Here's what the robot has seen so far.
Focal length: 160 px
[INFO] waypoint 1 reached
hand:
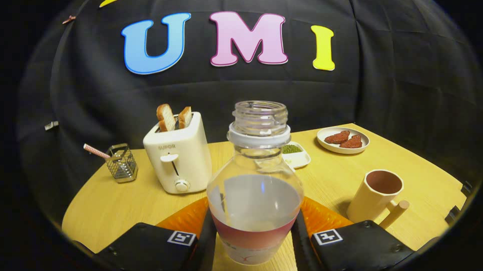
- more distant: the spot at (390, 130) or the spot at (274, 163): The spot at (390, 130)
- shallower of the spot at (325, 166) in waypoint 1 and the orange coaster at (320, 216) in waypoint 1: The orange coaster at (320, 216) in waypoint 1
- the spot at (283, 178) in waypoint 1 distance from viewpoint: 0.09 m
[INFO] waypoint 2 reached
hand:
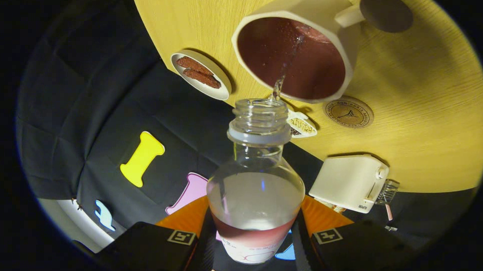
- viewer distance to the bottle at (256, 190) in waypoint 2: 0.09 m
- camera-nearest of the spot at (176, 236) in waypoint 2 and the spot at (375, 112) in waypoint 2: The spot at (176, 236) in waypoint 2
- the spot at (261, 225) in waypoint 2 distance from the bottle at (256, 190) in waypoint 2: 0.03 m
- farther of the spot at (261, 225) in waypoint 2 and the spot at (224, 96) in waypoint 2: The spot at (224, 96) in waypoint 2
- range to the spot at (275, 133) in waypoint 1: 0.09 m
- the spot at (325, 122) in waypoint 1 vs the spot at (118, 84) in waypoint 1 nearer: The spot at (118, 84) in waypoint 1
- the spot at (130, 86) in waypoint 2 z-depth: 0.74 m
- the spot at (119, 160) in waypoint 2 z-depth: 0.68 m
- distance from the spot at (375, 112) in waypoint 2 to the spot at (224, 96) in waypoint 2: 0.40 m
